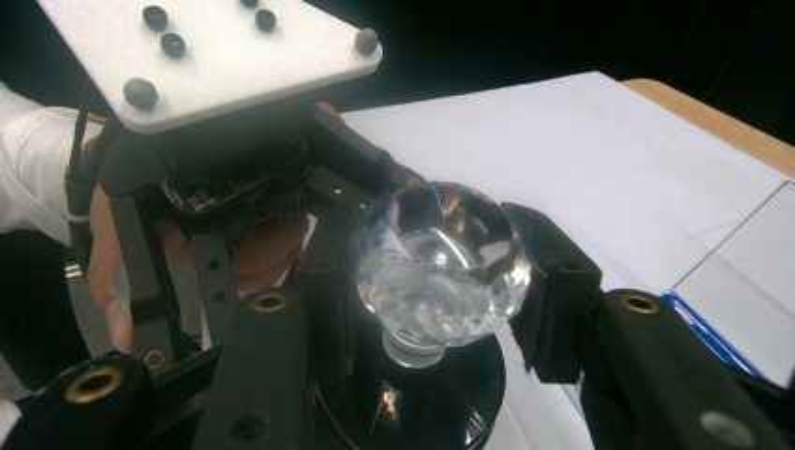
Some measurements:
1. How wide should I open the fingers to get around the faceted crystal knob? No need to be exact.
0.03 m.
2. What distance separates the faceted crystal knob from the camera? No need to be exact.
0.08 m.
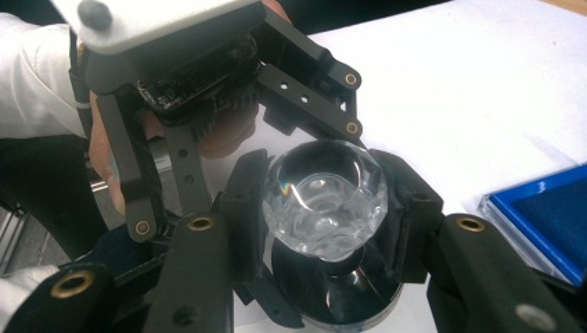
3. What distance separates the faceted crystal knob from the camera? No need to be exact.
0.08 m.
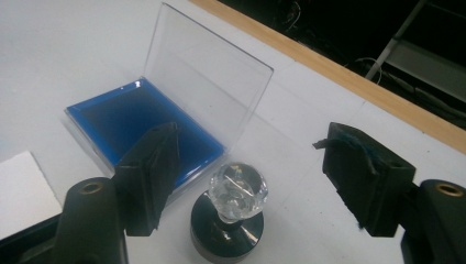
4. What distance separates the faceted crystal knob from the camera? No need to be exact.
0.13 m.
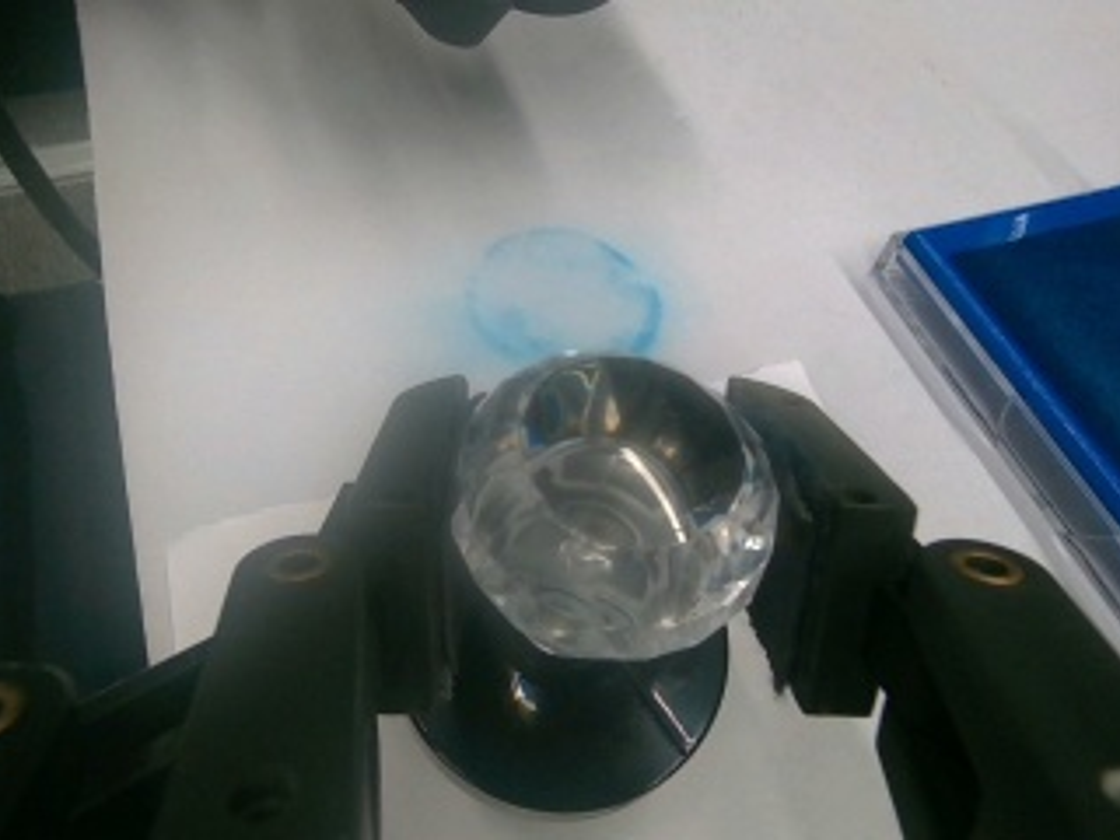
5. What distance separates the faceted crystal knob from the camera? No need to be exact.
0.08 m.
